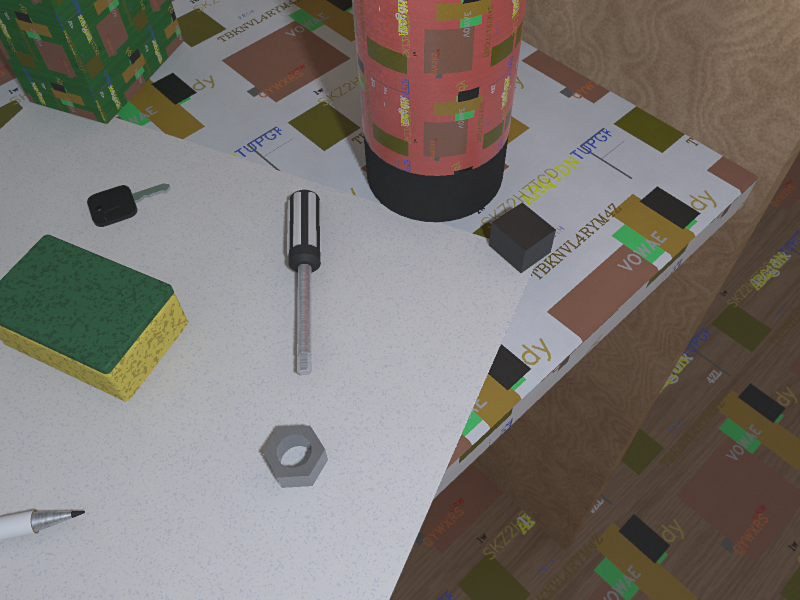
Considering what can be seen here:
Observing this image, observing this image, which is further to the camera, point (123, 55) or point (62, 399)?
point (123, 55)

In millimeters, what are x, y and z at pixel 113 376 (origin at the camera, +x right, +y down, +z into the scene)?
(-141, 38, 356)

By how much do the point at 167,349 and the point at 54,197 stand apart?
15.0cm

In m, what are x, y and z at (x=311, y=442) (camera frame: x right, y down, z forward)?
(-0.042, 0.068, 0.348)

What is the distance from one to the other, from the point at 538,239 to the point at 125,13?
31.4cm

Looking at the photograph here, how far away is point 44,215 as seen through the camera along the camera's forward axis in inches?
17.89

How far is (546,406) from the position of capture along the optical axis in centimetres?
87.2

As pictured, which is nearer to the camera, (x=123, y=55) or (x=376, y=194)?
(x=376, y=194)

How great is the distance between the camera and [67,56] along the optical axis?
459 mm

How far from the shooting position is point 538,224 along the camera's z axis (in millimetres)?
412

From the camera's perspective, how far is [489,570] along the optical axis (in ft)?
3.590

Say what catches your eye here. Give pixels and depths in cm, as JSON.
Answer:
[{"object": "key", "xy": [119, 203], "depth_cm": 45.5}, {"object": "nut", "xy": [290, 441], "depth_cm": 35.6}]

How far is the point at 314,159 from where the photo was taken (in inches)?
18.85

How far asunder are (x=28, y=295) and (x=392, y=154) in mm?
206

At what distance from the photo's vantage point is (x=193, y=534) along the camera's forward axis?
0.338 m

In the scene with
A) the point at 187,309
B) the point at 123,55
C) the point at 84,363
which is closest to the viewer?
the point at 84,363

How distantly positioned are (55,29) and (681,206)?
1.306ft

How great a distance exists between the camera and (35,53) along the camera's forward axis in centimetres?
46.9
